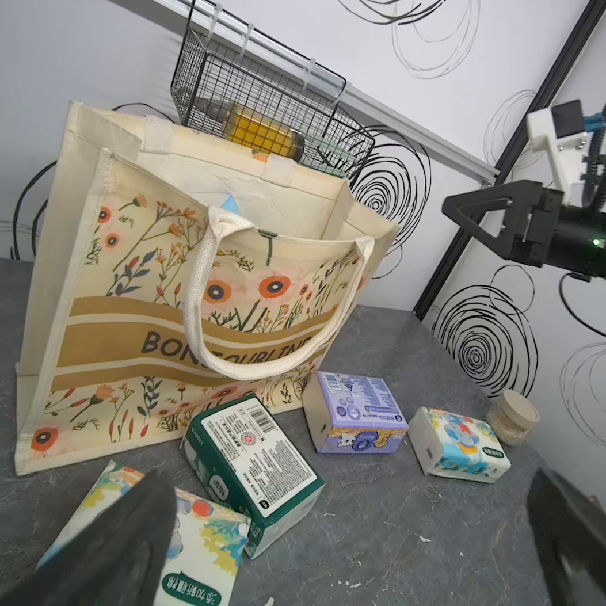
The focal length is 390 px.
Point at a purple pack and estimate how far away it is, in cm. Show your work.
Location: (355, 417)
Edge pixels: (305, 412), (401, 412)
Size in the image = 401 - 305 = 96 px
Physical size ≈ 14.6 cm
Depth = focal length × physical size / size in the image = 390 × 14.6 / 96 = 59.3 cm
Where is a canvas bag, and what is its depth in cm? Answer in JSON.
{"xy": [186, 307], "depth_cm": 30.7}
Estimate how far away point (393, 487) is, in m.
0.55
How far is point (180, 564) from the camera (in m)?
0.31
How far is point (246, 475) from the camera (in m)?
0.40
